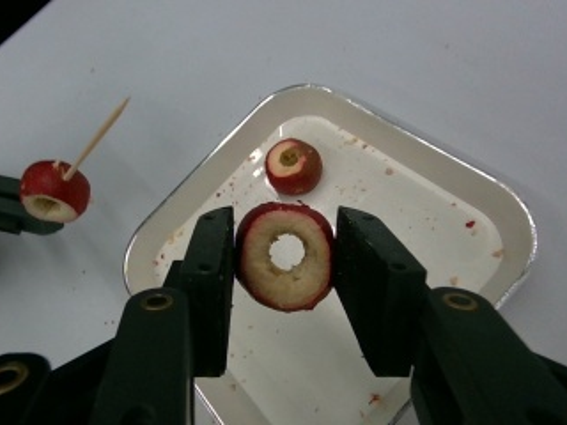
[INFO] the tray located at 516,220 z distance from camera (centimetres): 16
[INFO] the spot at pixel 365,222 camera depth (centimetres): 9
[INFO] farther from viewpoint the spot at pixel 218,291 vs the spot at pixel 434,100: spot at pixel 434,100
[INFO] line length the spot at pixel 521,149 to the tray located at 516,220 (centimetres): 4
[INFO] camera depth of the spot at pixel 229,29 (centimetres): 28
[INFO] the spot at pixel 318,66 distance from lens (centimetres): 24
